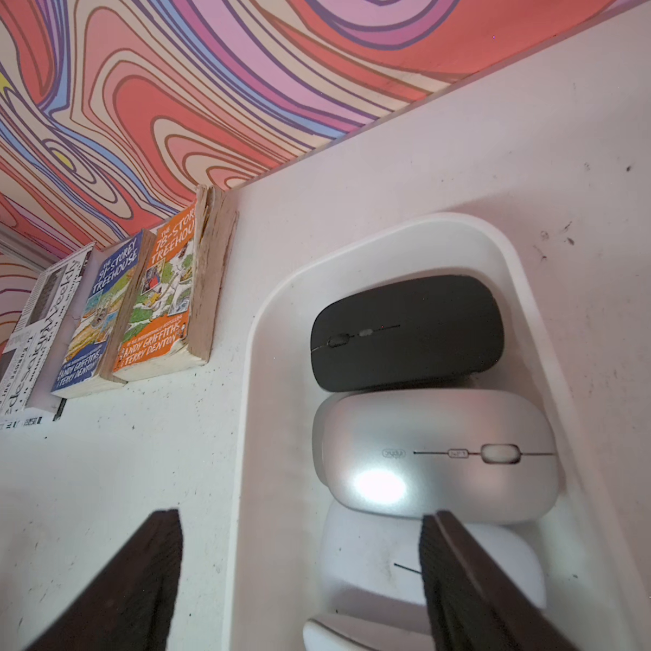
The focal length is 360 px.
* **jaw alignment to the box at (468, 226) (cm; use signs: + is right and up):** (+8, +4)
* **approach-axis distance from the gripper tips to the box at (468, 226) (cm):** 14
